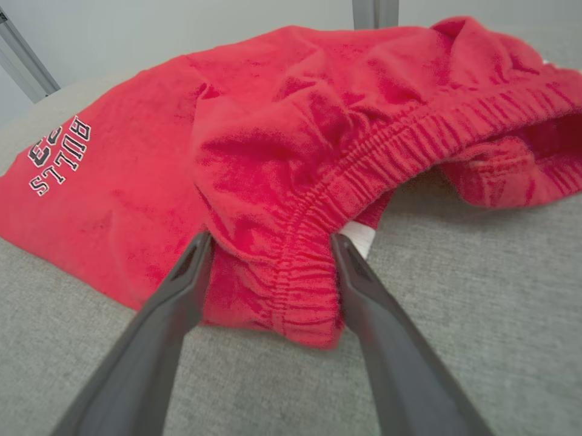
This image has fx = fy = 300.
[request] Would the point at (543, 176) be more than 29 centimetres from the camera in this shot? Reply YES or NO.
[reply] NO
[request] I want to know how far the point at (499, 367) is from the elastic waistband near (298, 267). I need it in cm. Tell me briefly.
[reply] Approximately 6.5 centimetres.
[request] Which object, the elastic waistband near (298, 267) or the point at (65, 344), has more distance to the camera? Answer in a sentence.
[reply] The point at (65, 344) lies farther out.
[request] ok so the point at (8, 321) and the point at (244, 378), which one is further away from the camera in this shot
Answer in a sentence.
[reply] The point at (8, 321) is further away.
